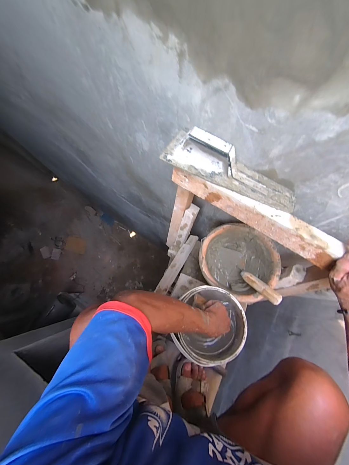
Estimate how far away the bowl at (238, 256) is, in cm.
66.2
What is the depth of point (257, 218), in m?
0.384
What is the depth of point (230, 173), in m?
0.355
